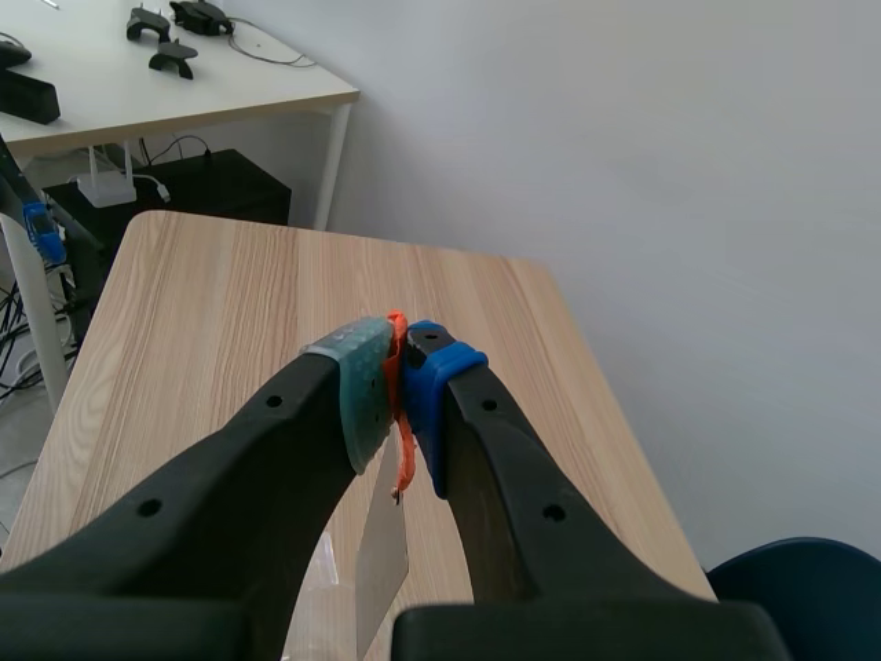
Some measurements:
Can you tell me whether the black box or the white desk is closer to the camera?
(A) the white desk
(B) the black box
(A)

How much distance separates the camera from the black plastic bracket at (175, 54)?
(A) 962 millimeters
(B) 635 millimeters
(A)

